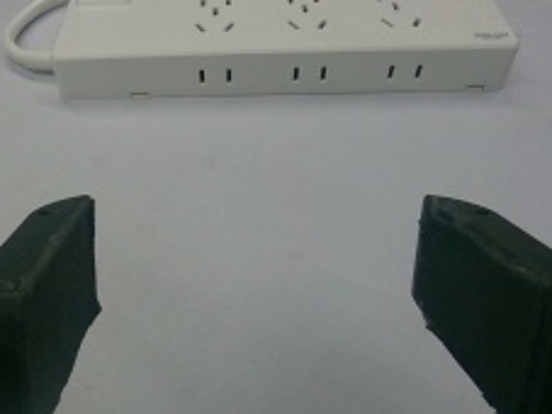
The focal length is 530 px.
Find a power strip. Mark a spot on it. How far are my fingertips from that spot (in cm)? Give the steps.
Where the fingertips would meet: pixel (249, 230), depth ≈ 11.2 cm
Power strip: pixel (339, 25), depth ≈ 24.9 cm
Ahead = object depth − fingertip depth = 24.9 − 11.2 = 13.7 cm
Right of the fingertips ≈ 5.3 cm
Down from the fingertips ≈ -8.8 cm
Distance = √(ahead² + right² + down²) = √(13.7² + 5.3² + (-8.8)²) = 17.1 cm
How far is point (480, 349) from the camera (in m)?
0.083
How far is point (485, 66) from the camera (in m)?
0.242
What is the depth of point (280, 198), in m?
0.214
